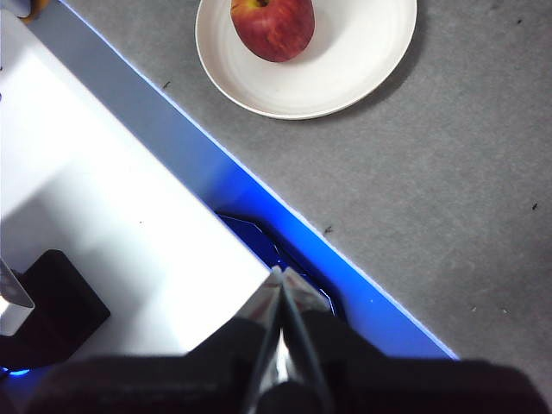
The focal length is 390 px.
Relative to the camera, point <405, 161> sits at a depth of 33 cm.
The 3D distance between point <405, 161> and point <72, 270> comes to 31 cm.
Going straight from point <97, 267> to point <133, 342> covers 8 cm.
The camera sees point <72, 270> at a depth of 36 cm.
